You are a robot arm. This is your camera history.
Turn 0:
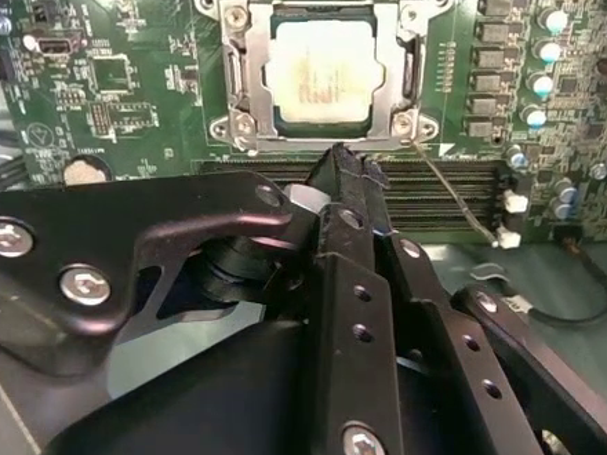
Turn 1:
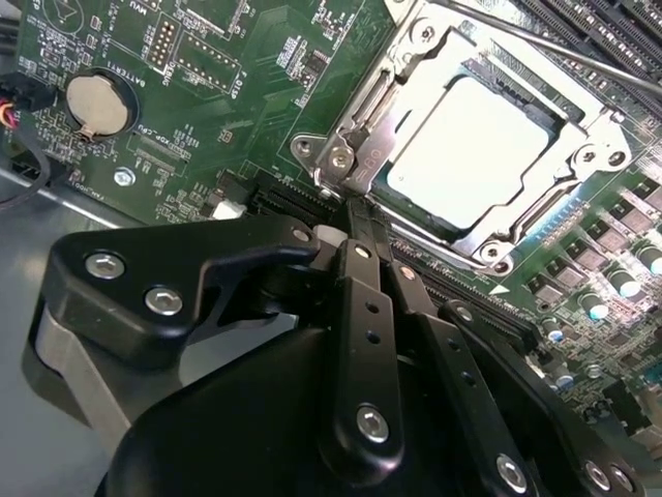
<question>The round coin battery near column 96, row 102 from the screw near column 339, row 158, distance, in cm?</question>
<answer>8.3 centimetres.</answer>
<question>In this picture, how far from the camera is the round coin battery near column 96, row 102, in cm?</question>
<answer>13.4 centimetres.</answer>
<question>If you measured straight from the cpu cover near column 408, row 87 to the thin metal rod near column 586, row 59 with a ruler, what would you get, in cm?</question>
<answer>5.5 centimetres.</answer>
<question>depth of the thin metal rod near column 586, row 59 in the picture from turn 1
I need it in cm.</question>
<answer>12.4 centimetres.</answer>
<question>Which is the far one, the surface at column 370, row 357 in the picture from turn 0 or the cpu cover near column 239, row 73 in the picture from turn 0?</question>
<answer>The cpu cover near column 239, row 73 in the picture from turn 0.</answer>
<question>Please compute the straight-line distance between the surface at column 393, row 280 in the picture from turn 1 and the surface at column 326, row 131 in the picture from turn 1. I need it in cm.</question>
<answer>5.9 centimetres.</answer>
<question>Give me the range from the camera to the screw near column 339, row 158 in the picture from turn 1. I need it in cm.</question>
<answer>14.1 centimetres.</answer>
